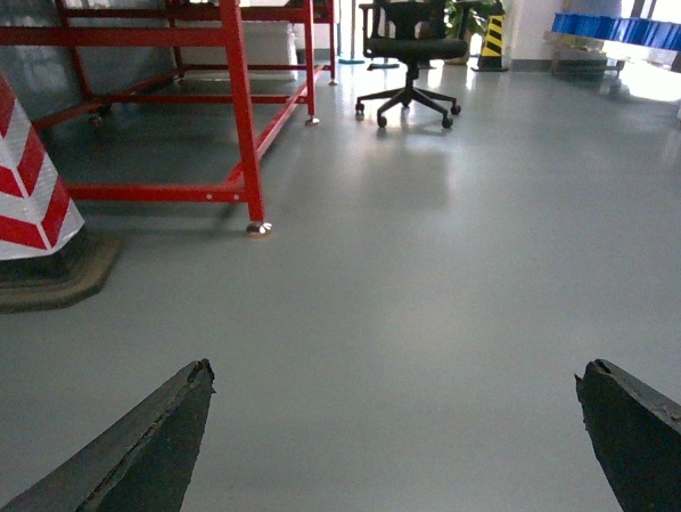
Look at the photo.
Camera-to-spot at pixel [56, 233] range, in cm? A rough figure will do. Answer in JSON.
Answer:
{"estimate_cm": 116}
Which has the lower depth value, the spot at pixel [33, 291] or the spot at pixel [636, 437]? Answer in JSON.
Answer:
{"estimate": "spot at pixel [636, 437]"}
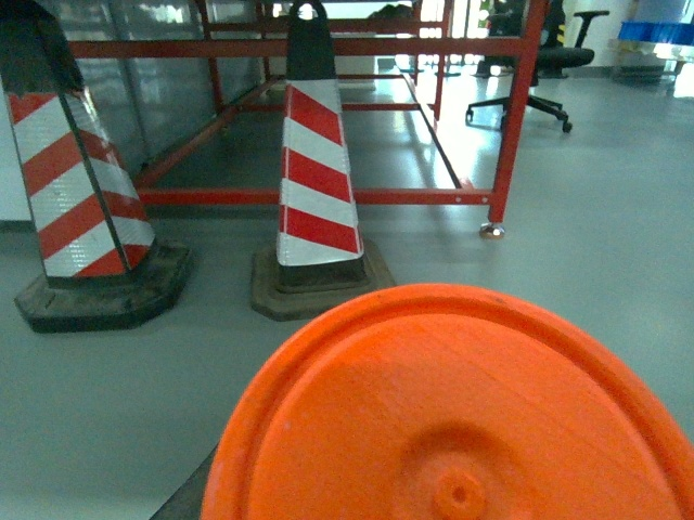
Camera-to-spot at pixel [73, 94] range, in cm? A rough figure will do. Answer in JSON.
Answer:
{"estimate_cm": 91}
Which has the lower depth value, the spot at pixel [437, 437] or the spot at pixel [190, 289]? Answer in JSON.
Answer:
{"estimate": "spot at pixel [437, 437]"}
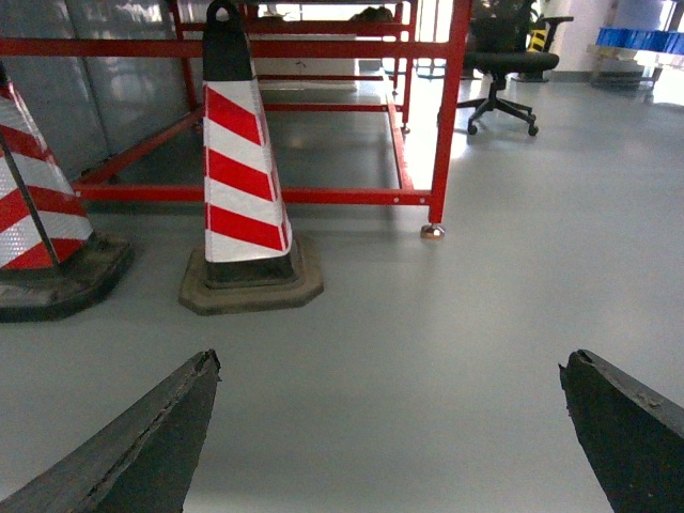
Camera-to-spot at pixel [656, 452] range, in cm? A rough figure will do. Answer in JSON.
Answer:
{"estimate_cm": 7}
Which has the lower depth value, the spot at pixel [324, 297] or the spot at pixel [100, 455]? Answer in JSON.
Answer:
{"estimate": "spot at pixel [100, 455]"}
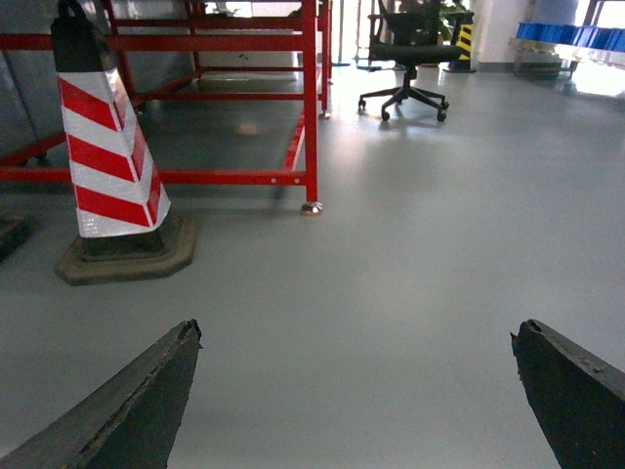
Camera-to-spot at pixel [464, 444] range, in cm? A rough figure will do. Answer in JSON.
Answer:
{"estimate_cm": 69}
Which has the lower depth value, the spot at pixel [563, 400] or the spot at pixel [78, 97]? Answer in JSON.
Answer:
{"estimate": "spot at pixel [563, 400]"}
